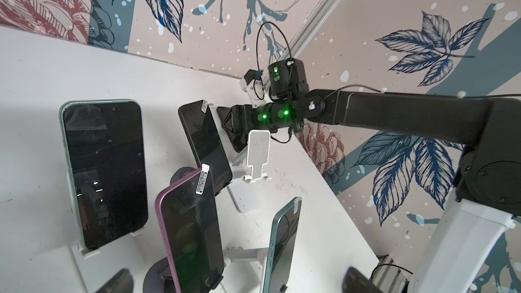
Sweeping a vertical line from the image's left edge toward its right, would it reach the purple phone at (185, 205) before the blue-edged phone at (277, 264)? yes
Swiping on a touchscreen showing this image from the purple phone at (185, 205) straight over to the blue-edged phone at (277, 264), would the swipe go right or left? right
